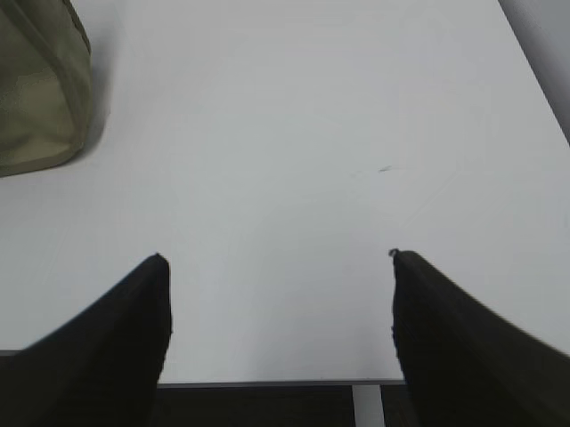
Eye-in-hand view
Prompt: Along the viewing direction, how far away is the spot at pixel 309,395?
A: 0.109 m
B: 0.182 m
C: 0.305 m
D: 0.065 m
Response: C: 0.305 m

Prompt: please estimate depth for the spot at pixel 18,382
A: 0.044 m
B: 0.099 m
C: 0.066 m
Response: C: 0.066 m

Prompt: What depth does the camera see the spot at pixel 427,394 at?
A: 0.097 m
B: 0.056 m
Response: A: 0.097 m

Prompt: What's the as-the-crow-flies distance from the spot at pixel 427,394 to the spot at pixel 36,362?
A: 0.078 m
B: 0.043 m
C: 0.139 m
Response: A: 0.078 m

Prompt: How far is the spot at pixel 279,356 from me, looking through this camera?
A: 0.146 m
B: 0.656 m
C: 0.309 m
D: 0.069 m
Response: C: 0.309 m

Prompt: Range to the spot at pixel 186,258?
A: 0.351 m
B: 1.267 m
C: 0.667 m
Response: A: 0.351 m

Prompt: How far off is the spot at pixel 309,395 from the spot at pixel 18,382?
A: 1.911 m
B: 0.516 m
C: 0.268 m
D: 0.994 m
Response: C: 0.268 m

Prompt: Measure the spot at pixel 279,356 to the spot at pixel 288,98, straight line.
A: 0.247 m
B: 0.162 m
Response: A: 0.247 m

